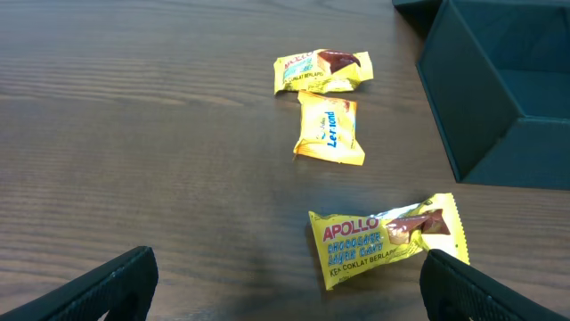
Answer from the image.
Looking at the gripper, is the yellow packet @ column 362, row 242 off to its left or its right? right
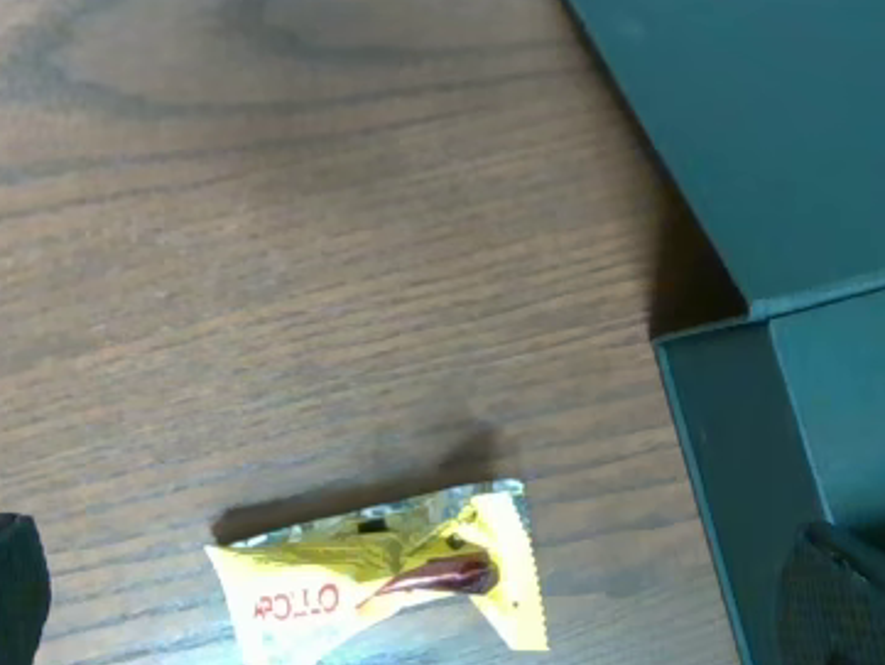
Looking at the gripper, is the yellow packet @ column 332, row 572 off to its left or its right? left
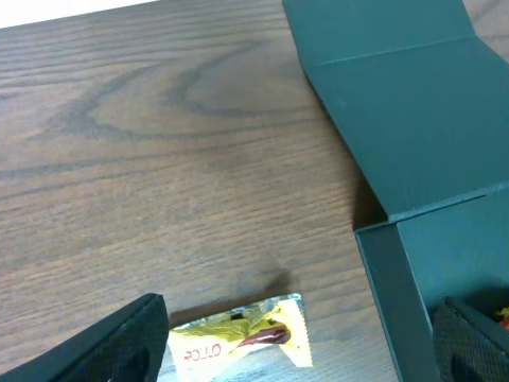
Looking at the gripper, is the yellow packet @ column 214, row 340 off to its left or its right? left
